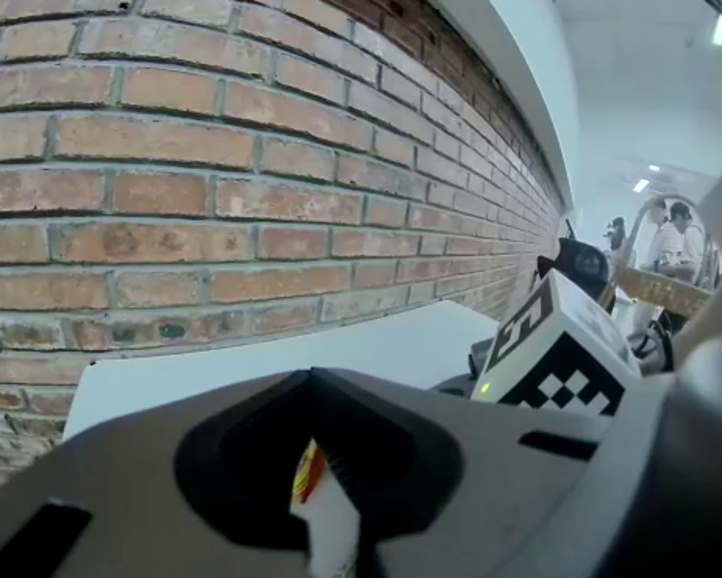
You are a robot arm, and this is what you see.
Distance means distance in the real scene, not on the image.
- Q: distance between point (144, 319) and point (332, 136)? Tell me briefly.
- Point (144, 319) and point (332, 136) are 35.8 cm apart.
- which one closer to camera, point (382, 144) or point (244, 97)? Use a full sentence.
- Of point (382, 144) and point (244, 97), nearest the camera position is point (244, 97).
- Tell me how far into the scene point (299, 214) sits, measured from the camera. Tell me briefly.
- The depth of point (299, 214) is 30.9 cm.
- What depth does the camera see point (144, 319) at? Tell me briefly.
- The camera is separated from point (144, 319) by 21.6 cm.
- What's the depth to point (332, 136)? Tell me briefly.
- The distance between the lens and point (332, 136) is 29.6 cm.
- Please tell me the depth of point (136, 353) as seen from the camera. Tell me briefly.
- The camera sees point (136, 353) at a depth of 22.1 cm.
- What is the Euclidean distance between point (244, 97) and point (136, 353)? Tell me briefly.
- Between point (244, 97) and point (136, 353), the distance is 35.9 cm.
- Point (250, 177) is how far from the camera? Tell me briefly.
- The z-distance from the camera to point (250, 177) is 24.6 cm.
